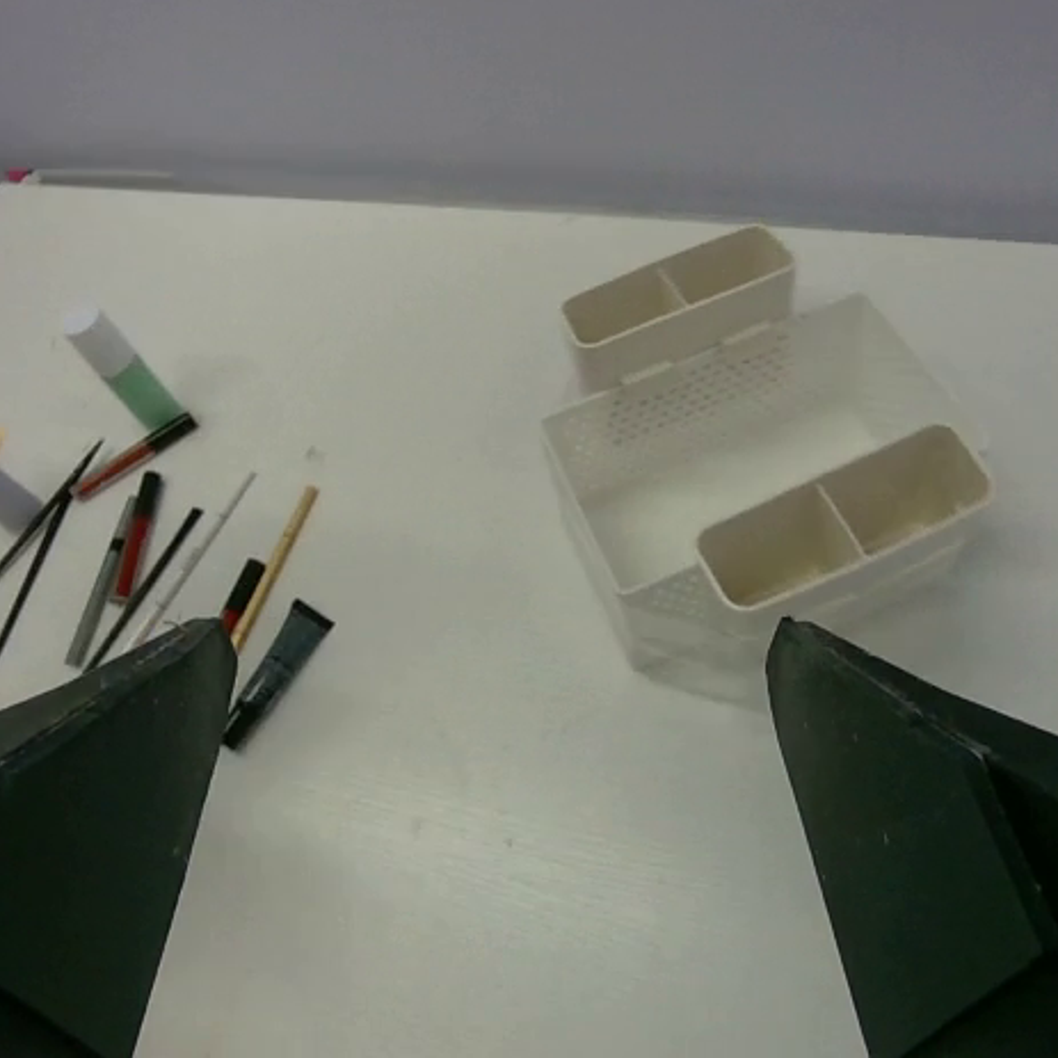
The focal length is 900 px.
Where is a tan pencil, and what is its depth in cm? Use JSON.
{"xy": [307, 499], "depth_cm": 62.0}
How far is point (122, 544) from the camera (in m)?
0.630
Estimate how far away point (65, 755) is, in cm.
9.3
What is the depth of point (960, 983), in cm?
8.5
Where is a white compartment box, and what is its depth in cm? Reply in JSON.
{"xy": [663, 314], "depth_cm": 50.7}
